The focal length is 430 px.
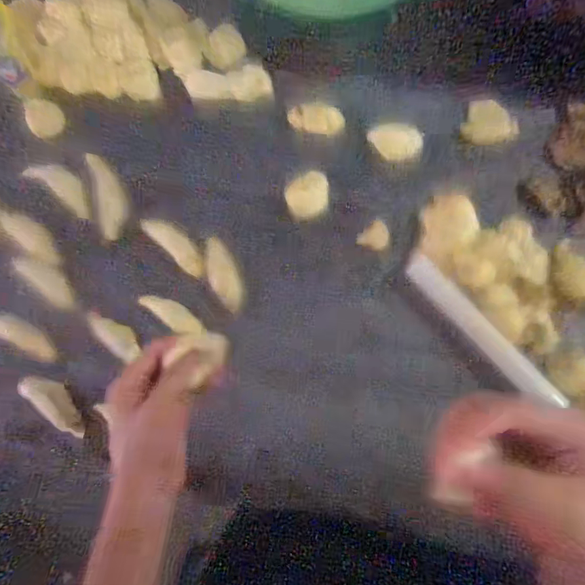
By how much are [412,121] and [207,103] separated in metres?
0.247

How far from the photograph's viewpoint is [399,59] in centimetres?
52.7

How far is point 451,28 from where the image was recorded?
0.506 m

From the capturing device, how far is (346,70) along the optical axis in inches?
21.19

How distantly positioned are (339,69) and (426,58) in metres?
0.098

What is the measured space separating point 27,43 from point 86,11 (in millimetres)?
84

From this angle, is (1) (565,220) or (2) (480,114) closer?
(1) (565,220)

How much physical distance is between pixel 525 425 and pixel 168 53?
567 mm

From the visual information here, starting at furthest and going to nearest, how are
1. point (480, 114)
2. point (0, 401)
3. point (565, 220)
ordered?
point (0, 401)
point (480, 114)
point (565, 220)

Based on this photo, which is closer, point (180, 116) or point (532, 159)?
point (532, 159)

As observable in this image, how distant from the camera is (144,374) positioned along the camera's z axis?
1.096 feet

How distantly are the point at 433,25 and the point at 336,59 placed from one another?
0.109m

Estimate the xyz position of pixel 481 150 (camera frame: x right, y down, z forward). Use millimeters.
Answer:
(214, -157, 510)

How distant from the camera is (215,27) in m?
0.561

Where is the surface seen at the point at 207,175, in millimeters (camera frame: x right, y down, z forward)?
(-102, -137, 539)

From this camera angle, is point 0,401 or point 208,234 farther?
point 0,401

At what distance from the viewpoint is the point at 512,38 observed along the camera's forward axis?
0.496 meters

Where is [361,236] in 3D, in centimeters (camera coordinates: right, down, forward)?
(7.9, -6.1, 50.3)

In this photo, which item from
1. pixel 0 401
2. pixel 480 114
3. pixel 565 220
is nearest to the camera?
pixel 565 220

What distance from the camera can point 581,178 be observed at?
0.469 metres

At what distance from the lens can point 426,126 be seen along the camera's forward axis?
527 mm

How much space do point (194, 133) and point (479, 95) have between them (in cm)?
33.3

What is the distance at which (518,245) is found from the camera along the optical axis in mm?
460
